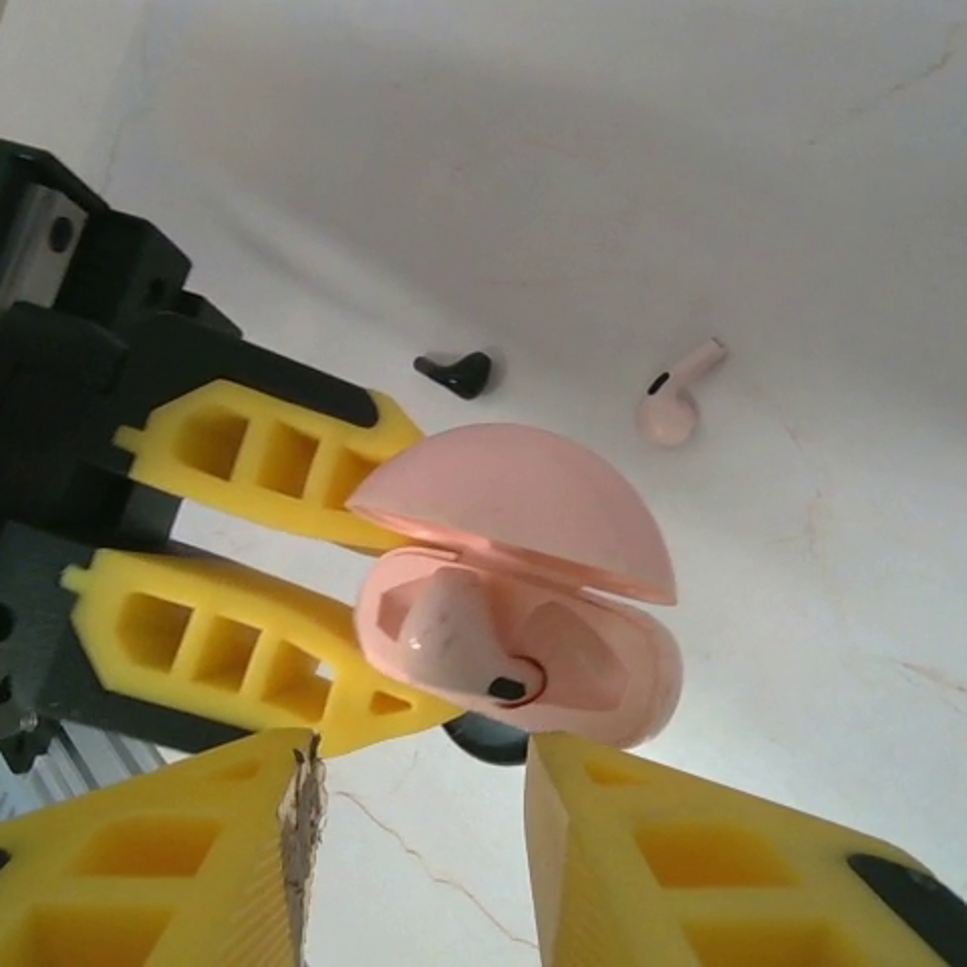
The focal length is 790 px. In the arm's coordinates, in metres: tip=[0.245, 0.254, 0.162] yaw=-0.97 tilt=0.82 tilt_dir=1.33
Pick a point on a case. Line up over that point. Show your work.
Case: pixel (557, 605)
Spot straight below the gripper: (737, 662)
Error right in the picture ≈ 0.008 m, after correcting for the viewing angle (in raw pixels, the point is left of the landing spot)
Error up in the picture ≈ 0.019 m
Picture right, in the arm's axes = (cos(yaw), sin(yaw)) = (cos(-0.97), sin(-0.97)) = (0.565, -0.825)
Picture up, in the arm's axes = (-sin(yaw), cos(yaw)) = (0.825, 0.565)
Move = error right × picture right + error up × picture up = 0.008 × (0.565, -0.825) + 0.019 × (0.825, 0.565) = (0.020, 0.004) m
New position = tip + move = (0.245, 0.254) + (0.020, 0.004) = (0.265, 0.258) m
Distance to move = √(0.020² + 0.004²) = 0.02040 m
Lined up to begin with (within 0.02 m)? 0.02040 ≥ 0.02, so no
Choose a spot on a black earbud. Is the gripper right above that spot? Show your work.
Black earbud: pixel (458, 373)
Spot straight below the gripper: (737, 662)
Error right in the picture ≈ -0.082 m
Error up in the picture ≈ 0.089 m
Picture right, in the arm's axes = (cos(yaw), sin(yaw)) = (cos(-0.97), sin(-0.97)) = (0.565, -0.825)
Picture up, in the arm's axes = (-sin(yaw), cos(yaw)) = (0.825, 0.565)
Move = error right × picture right + error up × picture up = -0.082 × (0.565, -0.825) + 0.089 × (0.825, 0.565) = (0.027, 0.118) m
New position = tip + move = (0.245, 0.254) + (0.027, 0.118) = (0.272, 0.372) m
Distance to move = √(0.027² + 0.118²) = 0.121 m
Lined up (within 0.02 m)? 0.121 ≥ 0.02, so no
